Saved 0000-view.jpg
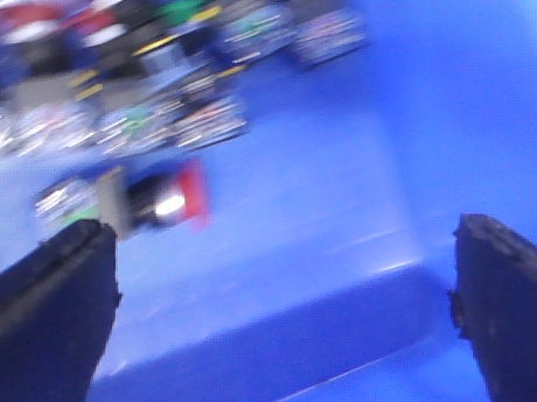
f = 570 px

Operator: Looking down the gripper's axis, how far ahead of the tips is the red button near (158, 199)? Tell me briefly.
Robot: 16.1 cm forward.
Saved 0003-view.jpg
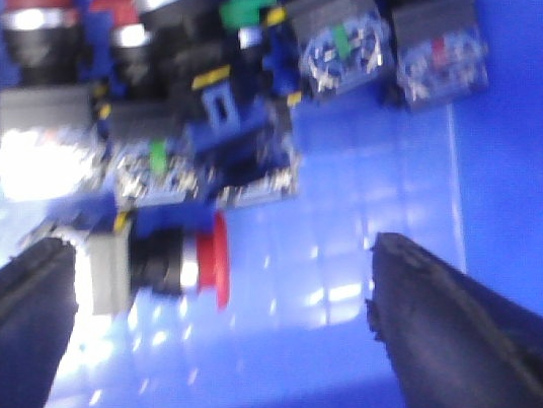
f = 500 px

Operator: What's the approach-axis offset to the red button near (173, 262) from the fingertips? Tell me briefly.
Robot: Approx. 6.3 cm.
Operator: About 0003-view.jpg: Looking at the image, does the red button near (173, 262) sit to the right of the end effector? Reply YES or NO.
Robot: NO
